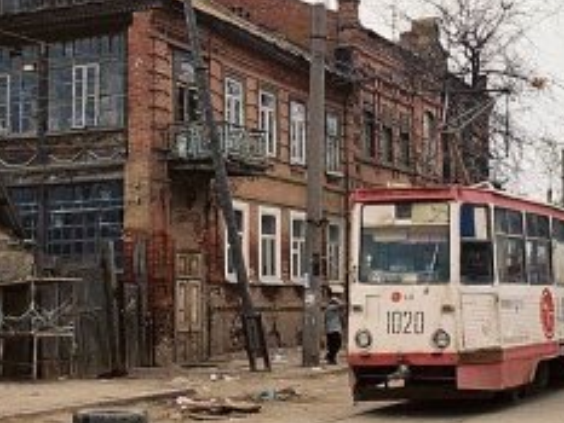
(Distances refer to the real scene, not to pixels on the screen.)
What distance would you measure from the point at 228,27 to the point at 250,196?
4.84m

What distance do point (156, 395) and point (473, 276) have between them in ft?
20.8

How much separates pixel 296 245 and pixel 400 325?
20.2 metres

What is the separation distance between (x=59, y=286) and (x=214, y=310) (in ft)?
24.8

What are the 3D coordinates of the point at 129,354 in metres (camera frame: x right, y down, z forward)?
(-3.33, 3.13, 26.65)

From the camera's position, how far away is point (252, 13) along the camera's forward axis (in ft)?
144

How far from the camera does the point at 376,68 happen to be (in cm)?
4350

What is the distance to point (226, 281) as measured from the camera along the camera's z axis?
33.0m

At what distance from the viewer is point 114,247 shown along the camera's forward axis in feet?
100

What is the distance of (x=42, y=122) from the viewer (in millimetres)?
32020

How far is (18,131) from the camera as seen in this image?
3241cm

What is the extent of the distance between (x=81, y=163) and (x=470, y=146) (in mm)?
17644

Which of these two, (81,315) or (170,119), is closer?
(81,315)

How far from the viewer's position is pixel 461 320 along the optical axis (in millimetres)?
17048

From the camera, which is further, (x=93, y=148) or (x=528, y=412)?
(x=93, y=148)

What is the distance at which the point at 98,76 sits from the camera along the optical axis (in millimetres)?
31354

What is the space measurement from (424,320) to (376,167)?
86.9 ft

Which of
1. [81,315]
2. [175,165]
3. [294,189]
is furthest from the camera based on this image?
[294,189]

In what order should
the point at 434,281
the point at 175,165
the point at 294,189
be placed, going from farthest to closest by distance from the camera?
the point at 294,189
the point at 175,165
the point at 434,281

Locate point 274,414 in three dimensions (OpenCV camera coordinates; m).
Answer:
(-0.10, 3.10, 18.40)

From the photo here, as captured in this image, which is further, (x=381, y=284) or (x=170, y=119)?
(x=170, y=119)

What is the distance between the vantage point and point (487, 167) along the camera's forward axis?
147 feet

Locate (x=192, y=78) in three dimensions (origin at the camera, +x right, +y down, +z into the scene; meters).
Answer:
(-2.39, -3.57, 32.27)
